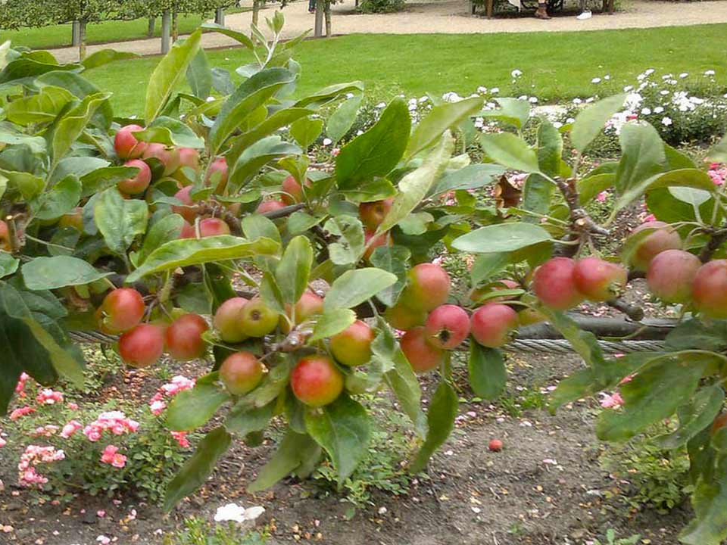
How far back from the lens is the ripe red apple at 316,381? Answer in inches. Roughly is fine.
about 40 in
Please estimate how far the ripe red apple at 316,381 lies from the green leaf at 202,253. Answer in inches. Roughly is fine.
about 5 in
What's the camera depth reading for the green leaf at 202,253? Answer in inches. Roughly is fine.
about 39 in
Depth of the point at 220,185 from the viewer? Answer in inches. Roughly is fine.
about 49 in
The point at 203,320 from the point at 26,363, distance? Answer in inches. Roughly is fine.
about 7 in
